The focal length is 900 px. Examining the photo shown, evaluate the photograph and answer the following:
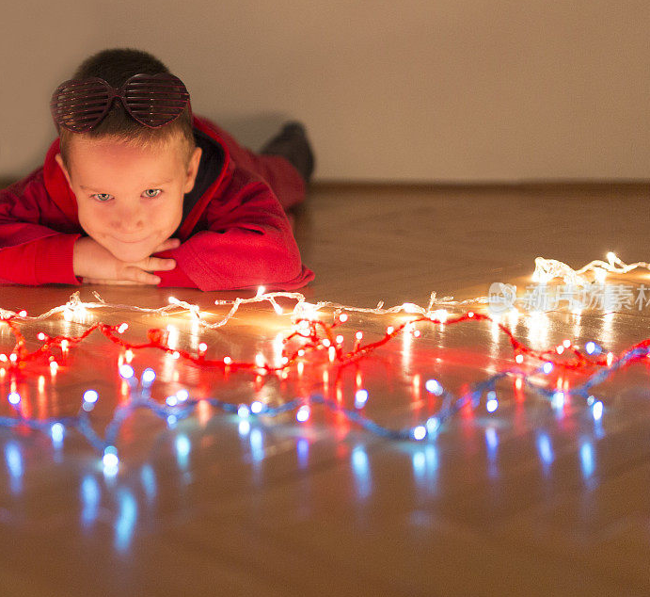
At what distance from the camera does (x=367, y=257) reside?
1581mm

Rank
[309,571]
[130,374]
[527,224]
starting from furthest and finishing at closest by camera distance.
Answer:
[527,224], [130,374], [309,571]

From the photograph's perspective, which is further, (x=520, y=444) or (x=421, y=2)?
(x=421, y=2)

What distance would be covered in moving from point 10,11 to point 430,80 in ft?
3.93

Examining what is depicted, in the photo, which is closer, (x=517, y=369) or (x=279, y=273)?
(x=517, y=369)

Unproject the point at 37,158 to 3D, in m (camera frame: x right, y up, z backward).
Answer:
(-0.65, 0.32, -2.03)

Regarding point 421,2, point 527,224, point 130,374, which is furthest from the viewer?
point 421,2

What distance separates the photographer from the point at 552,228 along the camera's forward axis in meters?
1.87

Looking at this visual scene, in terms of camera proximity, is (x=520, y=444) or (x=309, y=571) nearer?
(x=309, y=571)

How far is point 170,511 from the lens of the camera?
63 cm

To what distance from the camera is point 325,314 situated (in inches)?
46.5

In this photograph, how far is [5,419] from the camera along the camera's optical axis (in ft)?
2.62

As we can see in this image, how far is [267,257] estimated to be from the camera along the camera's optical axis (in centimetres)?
133

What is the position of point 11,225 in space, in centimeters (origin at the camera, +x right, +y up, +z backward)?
(-50, 12, -142)

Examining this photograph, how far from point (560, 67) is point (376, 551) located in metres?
2.18

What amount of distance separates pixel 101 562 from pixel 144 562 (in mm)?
27

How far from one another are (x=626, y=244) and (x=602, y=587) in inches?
48.4

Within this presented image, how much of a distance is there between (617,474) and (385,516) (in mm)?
192

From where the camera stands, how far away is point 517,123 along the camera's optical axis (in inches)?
101

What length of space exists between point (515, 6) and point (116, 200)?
159cm

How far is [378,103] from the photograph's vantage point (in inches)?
103

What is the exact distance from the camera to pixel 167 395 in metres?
0.86

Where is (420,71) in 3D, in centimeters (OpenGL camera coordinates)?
(27, 65, -258)
